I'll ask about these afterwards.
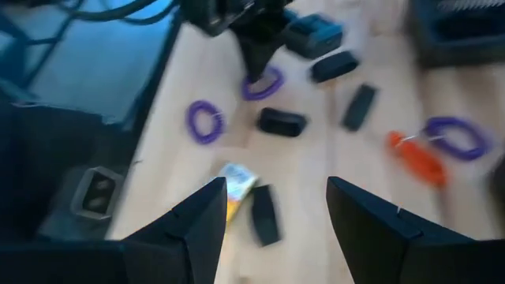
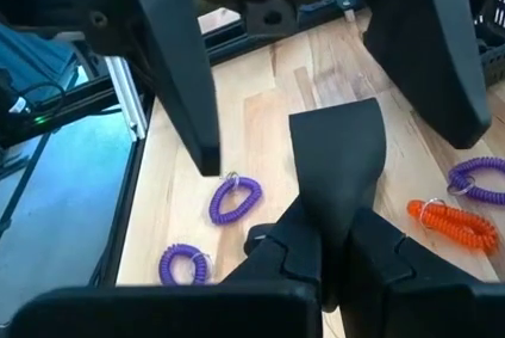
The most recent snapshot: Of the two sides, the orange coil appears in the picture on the right.
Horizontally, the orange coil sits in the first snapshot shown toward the right.
